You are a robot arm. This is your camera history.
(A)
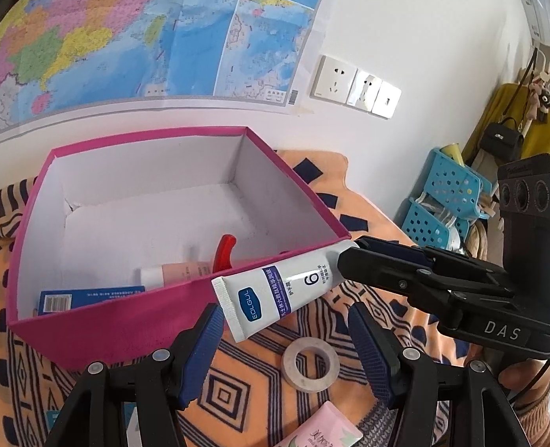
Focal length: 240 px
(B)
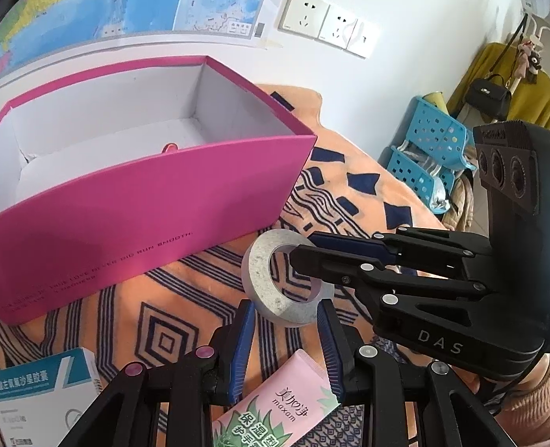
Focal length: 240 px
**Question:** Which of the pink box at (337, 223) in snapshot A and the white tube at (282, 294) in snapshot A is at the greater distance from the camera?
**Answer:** The pink box

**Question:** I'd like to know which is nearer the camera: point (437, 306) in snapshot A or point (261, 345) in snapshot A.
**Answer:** Point (437, 306) in snapshot A

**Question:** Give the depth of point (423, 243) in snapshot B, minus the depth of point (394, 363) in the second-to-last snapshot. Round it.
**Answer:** 0.07 m

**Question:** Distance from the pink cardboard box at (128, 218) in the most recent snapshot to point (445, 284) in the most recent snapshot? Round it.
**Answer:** Around 0.17 m

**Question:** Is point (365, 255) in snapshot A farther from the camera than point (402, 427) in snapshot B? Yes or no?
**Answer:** Yes

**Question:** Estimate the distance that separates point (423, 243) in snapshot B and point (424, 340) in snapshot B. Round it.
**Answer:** Around 0.08 m

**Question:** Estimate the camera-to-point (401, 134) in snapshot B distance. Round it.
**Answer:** Around 0.78 m

